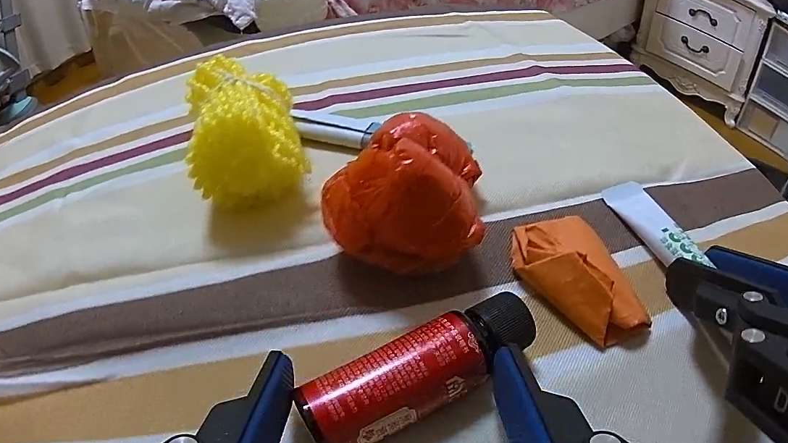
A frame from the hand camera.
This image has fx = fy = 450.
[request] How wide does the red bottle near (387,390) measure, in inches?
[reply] 0.9 inches
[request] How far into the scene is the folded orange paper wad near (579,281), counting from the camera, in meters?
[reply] 0.138 meters
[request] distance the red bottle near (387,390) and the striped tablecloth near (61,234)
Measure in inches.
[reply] 7.4 inches
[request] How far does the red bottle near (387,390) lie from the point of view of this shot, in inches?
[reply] 4.3 inches
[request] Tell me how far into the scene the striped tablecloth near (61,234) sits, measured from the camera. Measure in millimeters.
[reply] 181 millimeters
